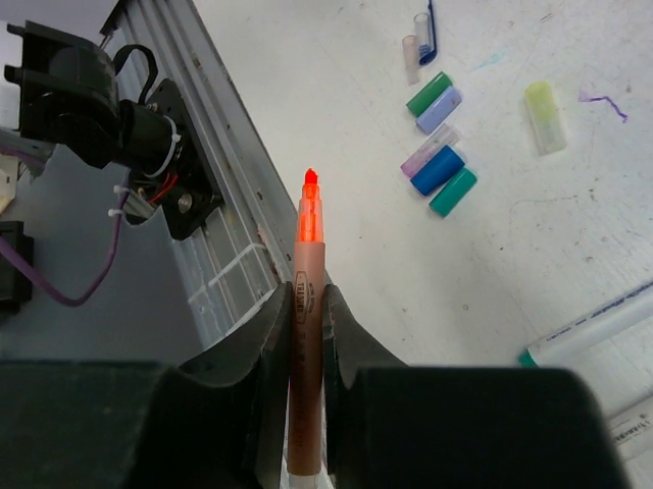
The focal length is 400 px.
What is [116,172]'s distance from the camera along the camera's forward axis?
1.619 ft

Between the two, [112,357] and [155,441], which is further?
[112,357]

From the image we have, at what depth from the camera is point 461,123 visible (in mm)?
250

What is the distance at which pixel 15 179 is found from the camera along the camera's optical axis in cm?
70.3

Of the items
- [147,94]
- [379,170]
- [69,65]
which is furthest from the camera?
[147,94]

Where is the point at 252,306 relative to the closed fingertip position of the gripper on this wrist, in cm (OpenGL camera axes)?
(-5.4, -2.9, -17.5)

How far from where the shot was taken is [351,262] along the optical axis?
0.277 metres

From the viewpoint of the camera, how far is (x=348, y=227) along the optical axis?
28.4 centimetres

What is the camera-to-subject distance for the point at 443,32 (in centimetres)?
27.0

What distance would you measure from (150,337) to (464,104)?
13.83 inches

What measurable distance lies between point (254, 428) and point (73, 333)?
20.57 inches

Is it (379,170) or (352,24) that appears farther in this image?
(352,24)

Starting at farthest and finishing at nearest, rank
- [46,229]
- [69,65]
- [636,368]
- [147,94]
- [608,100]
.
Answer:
[46,229] > [147,94] > [69,65] > [608,100] > [636,368]

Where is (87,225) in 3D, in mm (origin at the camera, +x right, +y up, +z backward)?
(-311, 32, -514)

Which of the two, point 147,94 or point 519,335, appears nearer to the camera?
point 519,335

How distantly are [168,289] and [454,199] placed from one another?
11.36 inches

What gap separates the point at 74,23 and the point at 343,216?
0.556 metres

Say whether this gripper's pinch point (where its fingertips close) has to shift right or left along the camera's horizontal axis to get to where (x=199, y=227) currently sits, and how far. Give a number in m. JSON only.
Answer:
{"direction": "left", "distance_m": 0.117}

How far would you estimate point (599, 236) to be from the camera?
19.7 cm

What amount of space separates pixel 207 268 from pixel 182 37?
12.07 inches

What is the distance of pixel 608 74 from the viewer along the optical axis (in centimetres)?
20.8

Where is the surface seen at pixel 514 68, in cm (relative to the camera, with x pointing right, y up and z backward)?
(11.2, 10.9, -23.7)

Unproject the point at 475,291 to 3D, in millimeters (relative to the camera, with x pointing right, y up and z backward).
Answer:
(85, -24, -226)

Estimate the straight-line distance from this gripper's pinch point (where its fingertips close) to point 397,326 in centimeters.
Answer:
11.6

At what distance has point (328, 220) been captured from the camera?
0.296m

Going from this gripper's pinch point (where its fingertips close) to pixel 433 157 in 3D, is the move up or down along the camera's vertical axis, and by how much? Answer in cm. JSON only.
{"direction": "up", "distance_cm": 7.5}

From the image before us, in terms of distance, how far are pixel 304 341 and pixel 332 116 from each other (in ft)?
0.749
